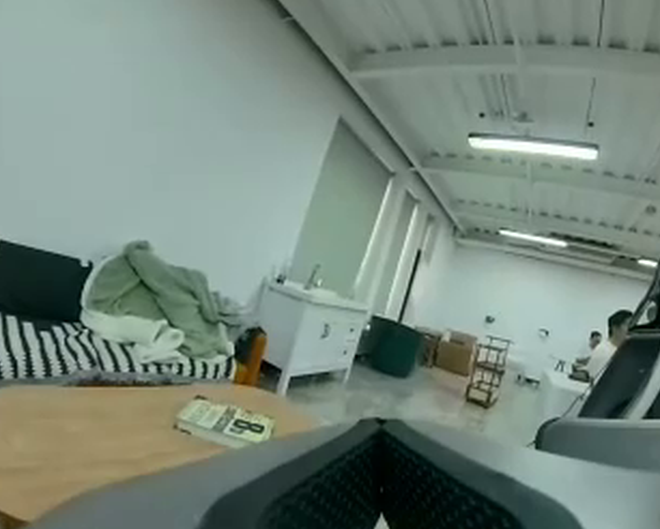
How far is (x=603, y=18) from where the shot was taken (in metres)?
1.236

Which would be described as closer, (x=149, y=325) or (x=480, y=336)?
(x=149, y=325)

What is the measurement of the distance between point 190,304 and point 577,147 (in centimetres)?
299.3

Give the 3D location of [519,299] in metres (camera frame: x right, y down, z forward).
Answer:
(2.769, 0.538, 4.297)

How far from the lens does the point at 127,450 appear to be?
621 millimetres

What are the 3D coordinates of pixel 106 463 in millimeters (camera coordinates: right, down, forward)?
(-462, 396, 553)

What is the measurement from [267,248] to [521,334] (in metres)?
3.844

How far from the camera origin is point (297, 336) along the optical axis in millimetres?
2330

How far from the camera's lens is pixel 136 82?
4.954 ft

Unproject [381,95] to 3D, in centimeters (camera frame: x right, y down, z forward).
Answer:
(48.6, -171.3, 305.0)

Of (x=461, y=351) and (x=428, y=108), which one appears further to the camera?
(x=461, y=351)

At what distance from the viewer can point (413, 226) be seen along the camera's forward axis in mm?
4502

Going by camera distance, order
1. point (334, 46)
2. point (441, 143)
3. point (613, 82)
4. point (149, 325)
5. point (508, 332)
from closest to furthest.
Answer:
point (149, 325) < point (613, 82) < point (334, 46) < point (441, 143) < point (508, 332)

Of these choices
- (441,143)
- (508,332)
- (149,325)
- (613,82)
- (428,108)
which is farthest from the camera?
(508,332)

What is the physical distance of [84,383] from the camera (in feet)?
3.382

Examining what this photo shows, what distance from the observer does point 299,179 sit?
2686 mm

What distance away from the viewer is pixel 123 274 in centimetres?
152.9

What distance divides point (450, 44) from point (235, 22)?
1.535 metres

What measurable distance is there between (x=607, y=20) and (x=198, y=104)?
253.5cm

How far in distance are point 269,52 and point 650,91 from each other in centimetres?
280.3

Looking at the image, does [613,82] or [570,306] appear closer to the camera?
[613,82]

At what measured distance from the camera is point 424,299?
184.48 inches

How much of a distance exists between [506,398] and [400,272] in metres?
2.250
